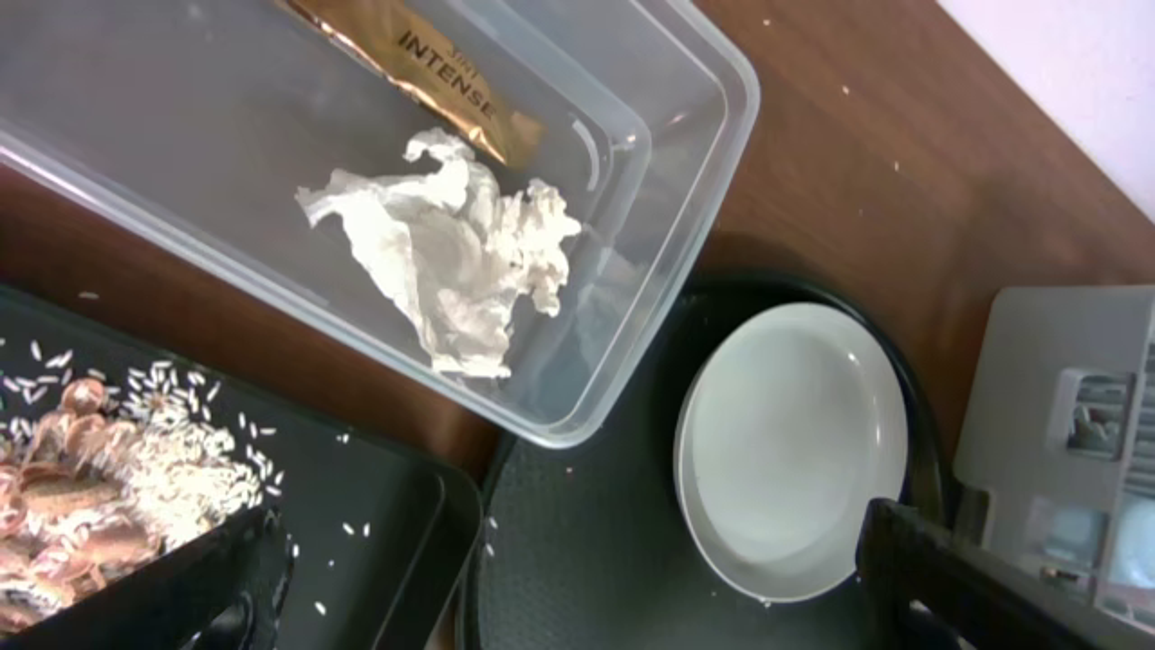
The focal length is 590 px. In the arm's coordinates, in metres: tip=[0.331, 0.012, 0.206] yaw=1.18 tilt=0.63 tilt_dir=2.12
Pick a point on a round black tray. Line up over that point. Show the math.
Round black tray: at (591, 578)
Going straight down, the gripper lands at: (406, 408)
Gap right in the image: about 0.103 m
Gap up in the image: about -0.099 m
Image right, in the arm's axes = (cos(yaw), sin(yaw)) = (cos(1.18), sin(1.18)) = (0.381, 0.925)
Image up, in the arm's axes = (-sin(yaw), cos(yaw)) = (-0.925, 0.381)
Move = gap right * image right + gap up * image up = 0.103 * (0.381, 0.925) + (-0.099) * (-0.925, 0.381) = (0.131, 0.058) m
New position = tip + move = (0.331, 0.012) + (0.131, 0.058) = (0.462, 0.070) m
Length of the move = sqrt(0.131^2 + 0.058^2) = 0.143 m
Lined up already (within 0.02 m)? 0.143 >= 0.02, so no
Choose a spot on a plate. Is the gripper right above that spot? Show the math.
Plate: at (791, 425)
Going straight down, the gripper lands at: (406, 408)
Gap right in the image: about 0.247 m
Gap up in the image: about -0.018 m
Image right, in the arm's axes = (cos(yaw), sin(yaw)) = (cos(1.18), sin(1.18)) = (0.381, 0.925)
Image up, in the arm's axes = (-sin(yaw), cos(yaw)) = (-0.925, 0.381)
Move = gap right * image right + gap up * image up = 0.247 * (0.381, 0.925) + (-0.018) * (-0.925, 0.381) = (0.111, 0.222) m
New position = tip + move = (0.331, 0.012) + (0.111, 0.222) = (0.442, 0.234) m
Length of the move = sqrt(0.111^2 + 0.222^2) = 0.248 m
Lined up (within 0.02 m)? 0.248 >= 0.02, so no
